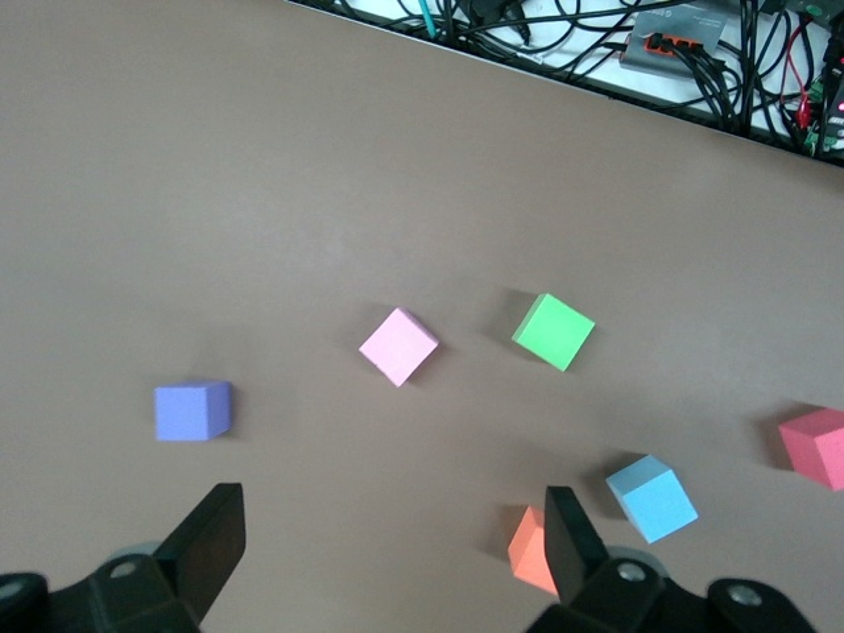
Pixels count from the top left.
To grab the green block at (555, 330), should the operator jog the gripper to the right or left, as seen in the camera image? Right.
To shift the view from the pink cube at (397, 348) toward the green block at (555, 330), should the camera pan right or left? Right.
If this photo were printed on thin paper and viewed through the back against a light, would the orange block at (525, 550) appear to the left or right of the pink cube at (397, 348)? Left.
